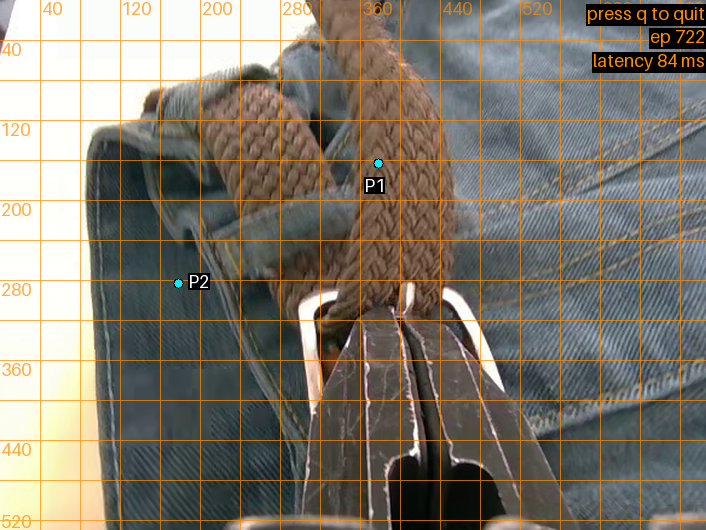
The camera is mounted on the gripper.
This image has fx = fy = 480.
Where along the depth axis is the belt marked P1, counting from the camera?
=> Approximately 9.6cm
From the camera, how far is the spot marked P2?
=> Approximately 14.1cm
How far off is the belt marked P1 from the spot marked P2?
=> Approximately 7.6cm
